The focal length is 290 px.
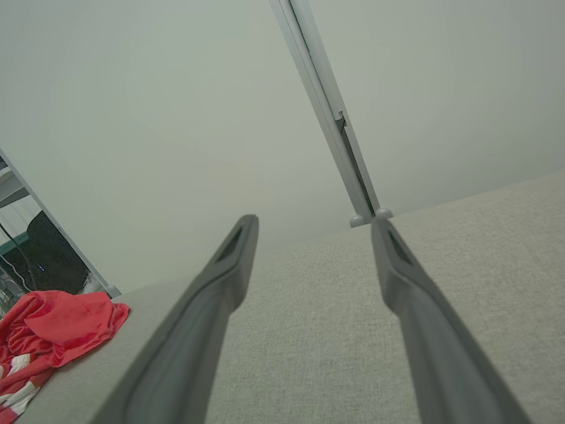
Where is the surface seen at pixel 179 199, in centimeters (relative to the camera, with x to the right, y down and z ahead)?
(-28.9, -3.7, 85.5)

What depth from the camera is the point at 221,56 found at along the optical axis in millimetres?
640

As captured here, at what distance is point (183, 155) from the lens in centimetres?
78.2

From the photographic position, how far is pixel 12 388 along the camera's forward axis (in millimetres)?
405

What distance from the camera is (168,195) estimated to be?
2.818ft

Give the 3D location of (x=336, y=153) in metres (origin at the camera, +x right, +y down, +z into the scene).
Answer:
(0.127, -0.137, 0.664)

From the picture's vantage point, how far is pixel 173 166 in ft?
2.653

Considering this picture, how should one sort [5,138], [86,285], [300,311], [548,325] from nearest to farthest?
1. [548,325]
2. [300,311]
3. [5,138]
4. [86,285]

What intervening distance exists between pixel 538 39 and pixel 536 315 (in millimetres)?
540

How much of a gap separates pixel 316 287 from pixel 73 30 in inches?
32.87

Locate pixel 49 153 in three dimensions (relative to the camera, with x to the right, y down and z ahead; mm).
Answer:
(-685, -174, 914)

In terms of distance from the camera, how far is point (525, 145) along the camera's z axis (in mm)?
526

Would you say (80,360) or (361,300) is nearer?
(361,300)

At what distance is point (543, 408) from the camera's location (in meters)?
0.142

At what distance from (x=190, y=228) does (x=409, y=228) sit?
2.266ft

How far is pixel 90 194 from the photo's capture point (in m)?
0.942

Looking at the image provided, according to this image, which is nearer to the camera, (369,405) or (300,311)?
(369,405)

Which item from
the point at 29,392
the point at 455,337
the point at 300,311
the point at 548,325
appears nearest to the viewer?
the point at 455,337

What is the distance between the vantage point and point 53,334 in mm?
460

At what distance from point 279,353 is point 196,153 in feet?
2.004

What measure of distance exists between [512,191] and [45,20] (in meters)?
1.048

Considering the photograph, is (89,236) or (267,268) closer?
(267,268)
